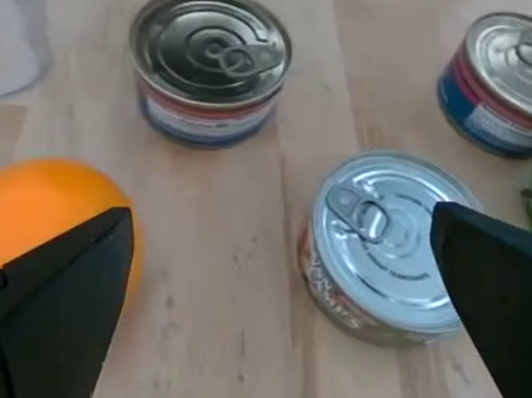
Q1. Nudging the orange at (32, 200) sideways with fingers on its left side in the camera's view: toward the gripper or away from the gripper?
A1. toward the gripper

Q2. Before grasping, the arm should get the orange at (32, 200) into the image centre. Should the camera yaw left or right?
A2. left

